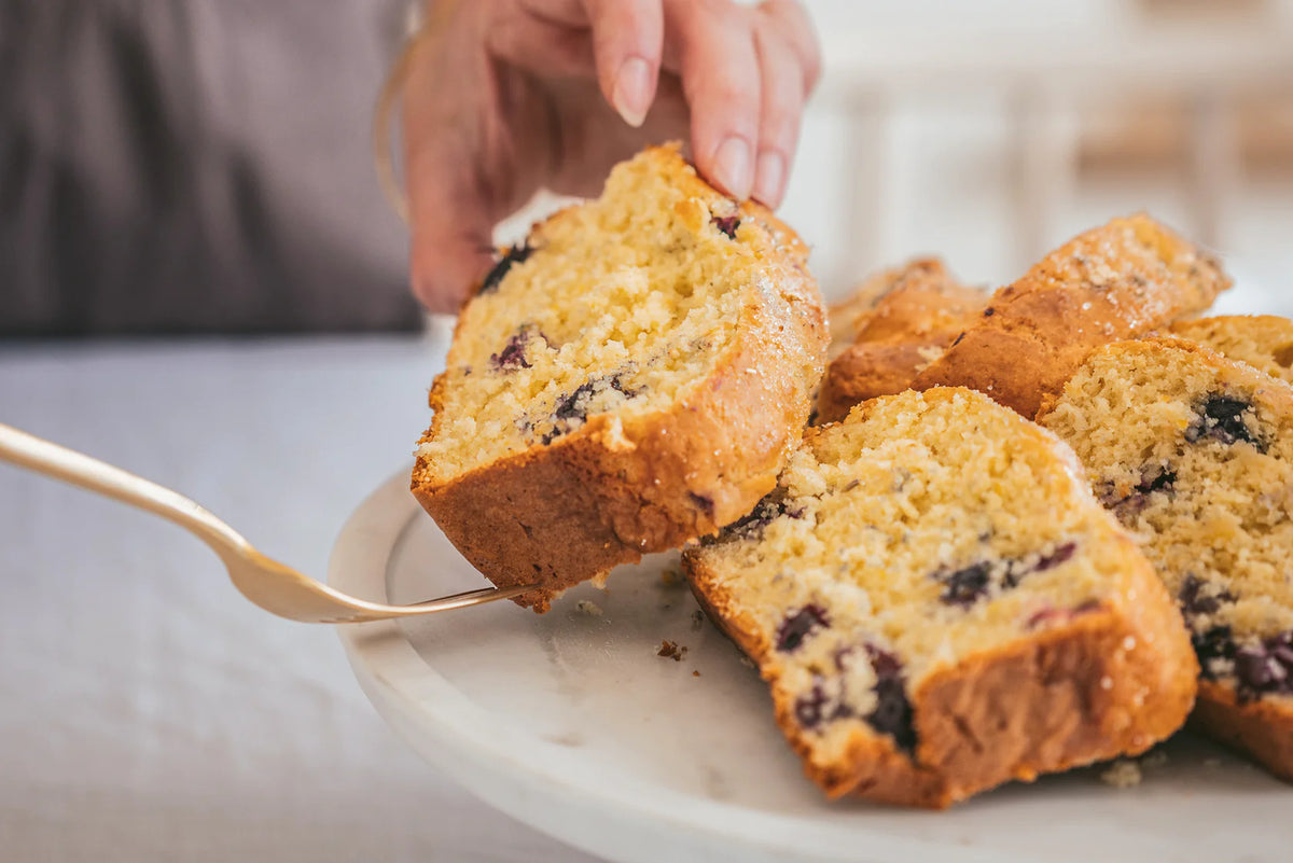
width of the slice of blueberry bread @ column 944, row 604 in scene (cm): 9
